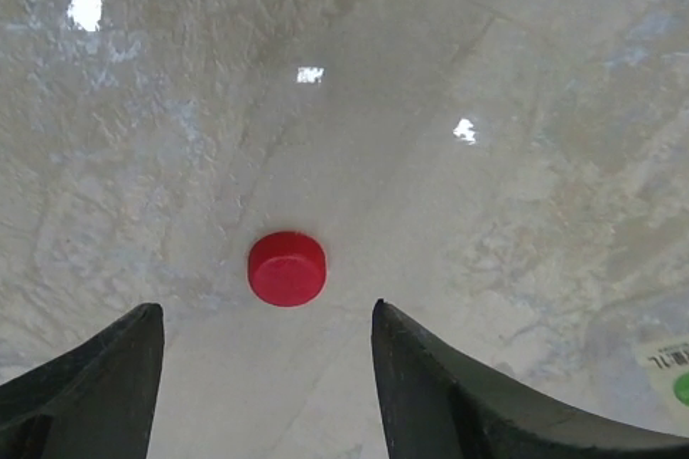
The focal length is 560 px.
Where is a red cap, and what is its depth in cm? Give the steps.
Pixel: (289, 272)
Opposite edges: (249, 269), (326, 269)
Size in the image = 326 - 249 = 77 px
Real size ≈ 3.0 cm
Depth = focal length · real size / size in the image = 560 · 3.0 / 77 = 21.8 cm
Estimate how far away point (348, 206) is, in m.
0.217
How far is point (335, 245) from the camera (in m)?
0.229
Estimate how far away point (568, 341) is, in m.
0.266
